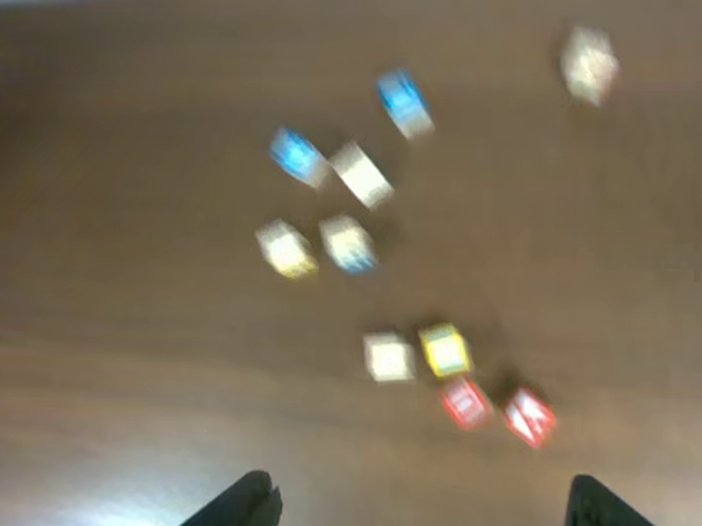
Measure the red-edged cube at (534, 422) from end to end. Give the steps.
Physical span ≈ 4.5 cm
Endpoints: (511, 399), (548, 436)
Span in the image = √((548 − 511)² + (436 − 399)²) = 52 px
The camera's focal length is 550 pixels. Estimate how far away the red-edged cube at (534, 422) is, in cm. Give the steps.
Distance = focal length × physical span / span in the image = 550 × 4.5 / 52 = 47.6 cm
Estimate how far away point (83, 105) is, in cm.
63.8
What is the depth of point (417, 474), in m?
0.48
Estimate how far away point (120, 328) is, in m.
0.58
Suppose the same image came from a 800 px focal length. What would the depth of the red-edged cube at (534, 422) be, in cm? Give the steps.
Distance = focal length × physical span / span in the image = 800 × 4.5 / 52 = 69.2 cm
